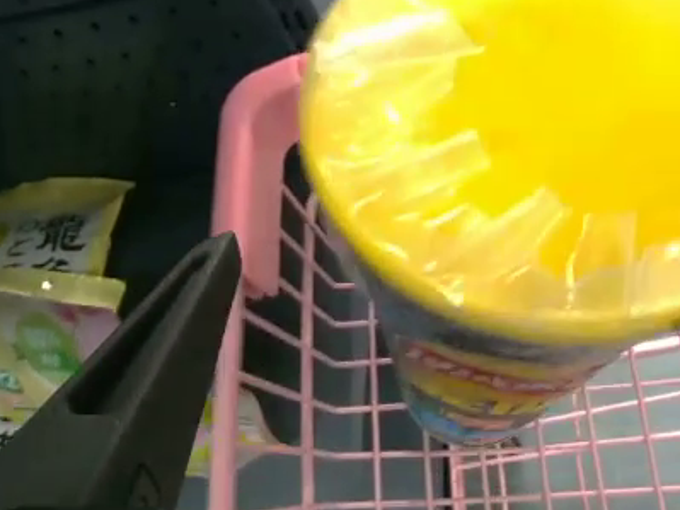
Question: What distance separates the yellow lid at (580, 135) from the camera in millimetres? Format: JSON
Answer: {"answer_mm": 74}

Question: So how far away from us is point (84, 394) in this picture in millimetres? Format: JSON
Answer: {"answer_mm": 85}

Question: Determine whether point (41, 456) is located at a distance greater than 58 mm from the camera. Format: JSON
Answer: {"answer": true}

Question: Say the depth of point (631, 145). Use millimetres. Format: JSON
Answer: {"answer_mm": 72}

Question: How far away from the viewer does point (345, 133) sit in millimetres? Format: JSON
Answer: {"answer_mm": 81}

